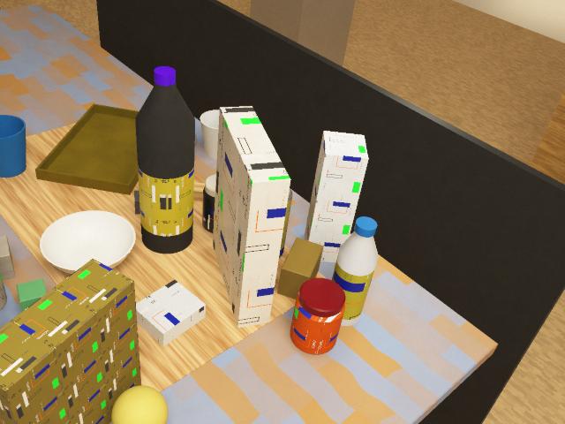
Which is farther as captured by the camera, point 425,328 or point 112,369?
point 425,328

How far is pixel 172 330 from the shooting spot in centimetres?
78.9

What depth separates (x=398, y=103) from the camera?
108.7cm

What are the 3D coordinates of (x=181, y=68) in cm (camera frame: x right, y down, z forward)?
(-29.8, -42.3, 163.8)

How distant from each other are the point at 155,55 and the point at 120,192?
31.91 inches

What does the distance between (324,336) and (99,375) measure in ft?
1.013

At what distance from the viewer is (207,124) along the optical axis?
1.190 meters

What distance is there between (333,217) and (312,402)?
298 millimetres

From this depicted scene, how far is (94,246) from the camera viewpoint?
0.930m

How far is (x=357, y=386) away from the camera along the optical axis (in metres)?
0.779

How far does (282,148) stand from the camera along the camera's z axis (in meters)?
1.412

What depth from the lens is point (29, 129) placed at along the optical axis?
3.920 feet

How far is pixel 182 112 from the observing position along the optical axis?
80.7 cm

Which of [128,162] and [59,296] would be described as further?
[128,162]

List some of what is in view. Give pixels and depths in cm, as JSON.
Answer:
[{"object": "jar", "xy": [317, 315], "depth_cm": 76.0}, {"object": "bottle", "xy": [166, 166], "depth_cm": 83.2}, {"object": "tray", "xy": [96, 152], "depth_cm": 114.8}, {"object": "block", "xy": [299, 267], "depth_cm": 86.7}]

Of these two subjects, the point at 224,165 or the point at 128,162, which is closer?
the point at 224,165

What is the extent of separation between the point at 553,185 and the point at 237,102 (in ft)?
2.764

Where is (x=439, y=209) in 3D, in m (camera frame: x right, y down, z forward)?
(0.311, -0.004, 1.102)
